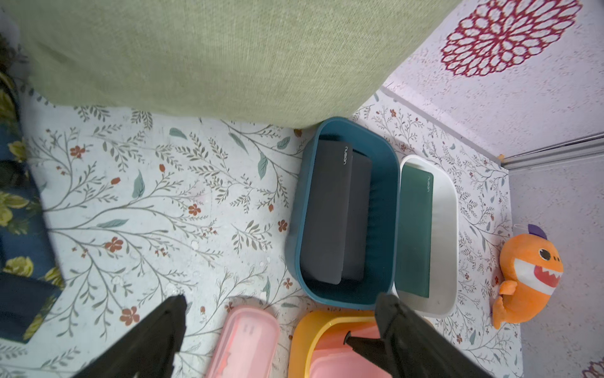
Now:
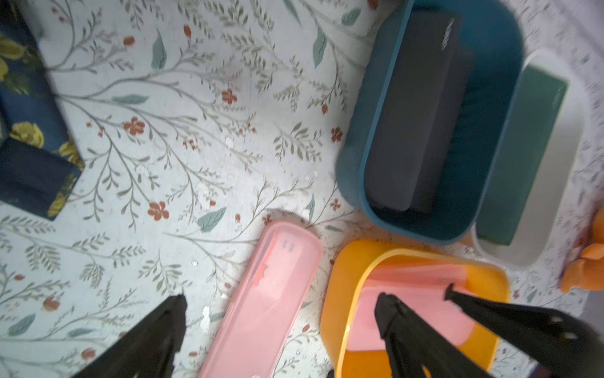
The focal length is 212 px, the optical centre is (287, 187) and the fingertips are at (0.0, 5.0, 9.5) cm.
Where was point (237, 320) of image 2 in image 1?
out of view
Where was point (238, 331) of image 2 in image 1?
out of view
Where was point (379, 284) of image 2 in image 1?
[330, 352]
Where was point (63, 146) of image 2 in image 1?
[49, 272]
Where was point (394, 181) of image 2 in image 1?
[326, 260]
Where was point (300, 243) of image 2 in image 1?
[259, 325]
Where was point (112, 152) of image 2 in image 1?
[92, 269]
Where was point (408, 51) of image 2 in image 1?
[323, 166]
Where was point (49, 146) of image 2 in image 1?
[37, 273]
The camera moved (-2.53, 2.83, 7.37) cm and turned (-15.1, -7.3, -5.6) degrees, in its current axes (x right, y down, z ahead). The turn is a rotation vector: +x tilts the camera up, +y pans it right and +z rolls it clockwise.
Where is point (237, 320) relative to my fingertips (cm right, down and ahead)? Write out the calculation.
Same point in image 1: out of view, so can't triangulate
Estimated depth ~ 22.3 cm
Right of the camera ~ -5.3 cm
Down from the camera ~ 13.2 cm
Offset = (right, down, depth) - fingertips = (-5.3, 13.2, 22.3) - (0.0, 5.0, 9.5) = (-5.3, 8.2, 12.8) cm
Would closing now pinch that exact spot? no
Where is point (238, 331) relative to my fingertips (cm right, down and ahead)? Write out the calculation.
Same point in image 1: out of view, so can't triangulate
Estimated depth ~ 22.5 cm
Right of the camera ~ -5.2 cm
Down from the camera ~ 14.4 cm
Offset = (right, down, depth) - fingertips = (-5.2, 14.4, 22.5) - (0.0, 5.0, 9.5) = (-5.2, 9.4, 13.0) cm
Would closing now pinch that exact spot? no
